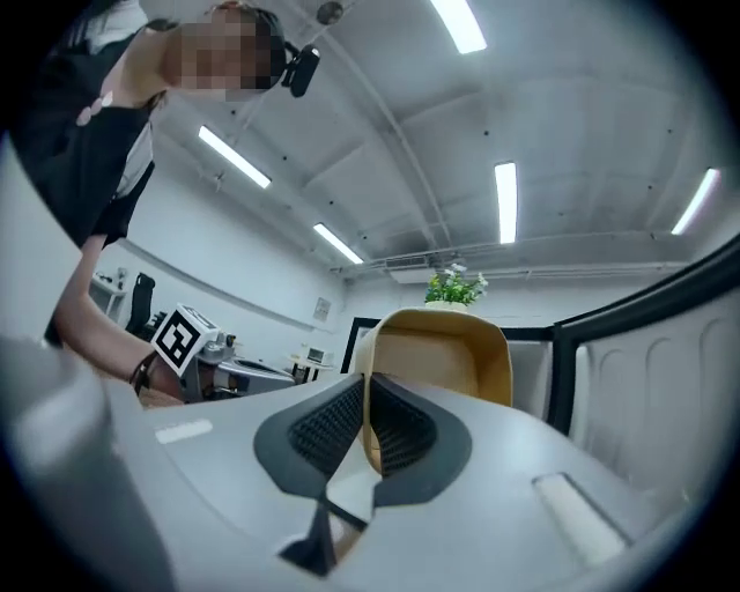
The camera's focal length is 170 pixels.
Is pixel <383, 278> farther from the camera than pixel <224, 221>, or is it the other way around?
Pixel <383, 278>

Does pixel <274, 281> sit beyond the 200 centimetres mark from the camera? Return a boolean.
True

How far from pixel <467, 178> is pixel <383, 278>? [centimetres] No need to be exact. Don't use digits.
Three hundred thirteen centimetres

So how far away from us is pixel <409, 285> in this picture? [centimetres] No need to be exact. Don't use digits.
Four hundred twenty-five centimetres

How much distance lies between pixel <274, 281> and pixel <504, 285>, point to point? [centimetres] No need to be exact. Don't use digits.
Four hundred eighty-three centimetres

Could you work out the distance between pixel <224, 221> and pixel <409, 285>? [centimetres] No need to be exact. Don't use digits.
Four hundred thirty-two centimetres

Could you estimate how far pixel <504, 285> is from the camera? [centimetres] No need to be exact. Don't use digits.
Two hundred ninety-eight centimetres

